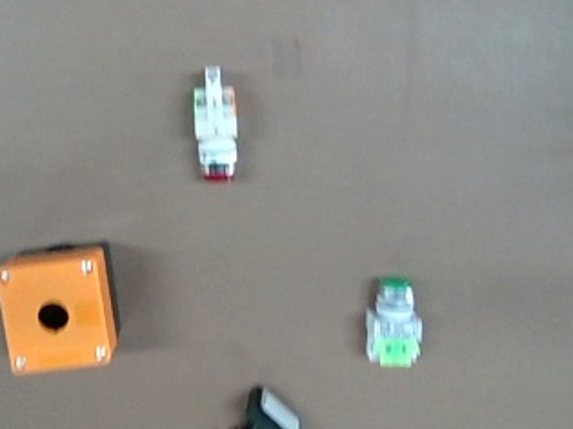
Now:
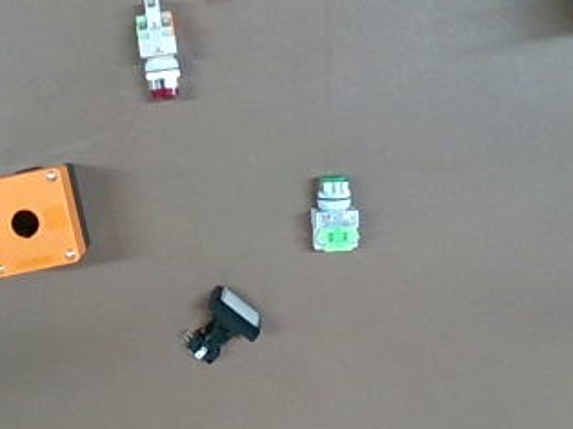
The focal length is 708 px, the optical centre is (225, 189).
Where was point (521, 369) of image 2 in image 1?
out of view
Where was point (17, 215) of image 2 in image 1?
[45, 308]
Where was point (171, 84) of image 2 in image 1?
[227, 169]
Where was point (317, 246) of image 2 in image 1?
[371, 353]
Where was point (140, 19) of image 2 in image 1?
[199, 93]
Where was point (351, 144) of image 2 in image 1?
[419, 244]
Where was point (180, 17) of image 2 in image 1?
[243, 90]
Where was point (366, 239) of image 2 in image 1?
[426, 350]
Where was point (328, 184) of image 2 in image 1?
[390, 289]
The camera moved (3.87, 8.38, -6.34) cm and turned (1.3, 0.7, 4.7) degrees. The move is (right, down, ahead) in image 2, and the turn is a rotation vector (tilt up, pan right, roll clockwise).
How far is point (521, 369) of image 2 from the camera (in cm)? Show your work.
Match in image 1: out of view, so can't triangulate
Depth by eye ~ 65.1 cm
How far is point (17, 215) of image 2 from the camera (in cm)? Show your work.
Match in image 1: (45, 308)
Lens distortion: small
Without the rotation = (45, 308) rotated by (-1.3, -0.7, -4.7) degrees = (46, 340)
Shift in y = 340 - 215 = 125 px
Pixels from centre = 340 - 189 = 151 px
Depth = (focal length * move down - pixels from centre * move ahead) / shift = (708 * 8.38 - 151 * (-6.34)) / 125 = (5933.04 - (-957.34)) / 125 = 6890.38 / 125 = 55.1 cm
